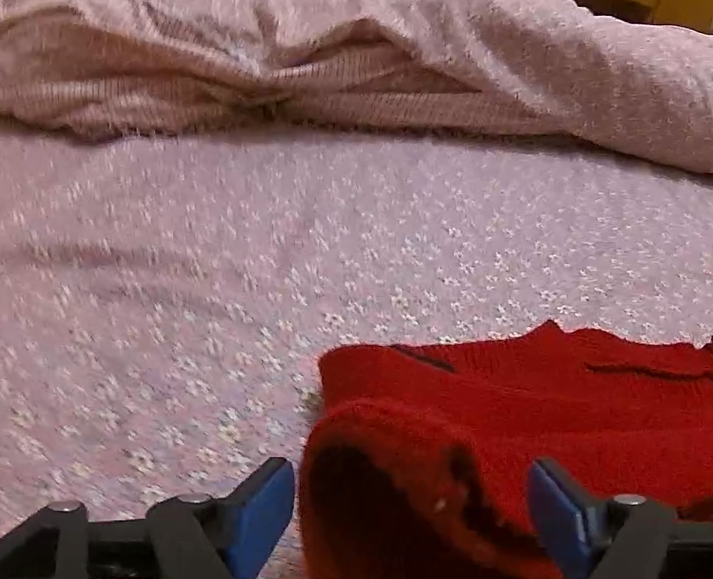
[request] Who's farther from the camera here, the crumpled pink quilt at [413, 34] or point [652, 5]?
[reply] Point [652, 5] is further away.
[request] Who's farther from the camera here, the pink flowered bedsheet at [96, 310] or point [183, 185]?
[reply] Point [183, 185] is further away.
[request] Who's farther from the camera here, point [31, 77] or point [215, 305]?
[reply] Point [31, 77] is further away.
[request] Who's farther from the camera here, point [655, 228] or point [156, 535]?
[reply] Point [655, 228] is further away.
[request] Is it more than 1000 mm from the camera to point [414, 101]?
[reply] no
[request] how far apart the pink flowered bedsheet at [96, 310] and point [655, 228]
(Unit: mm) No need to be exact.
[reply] I get 496 mm.
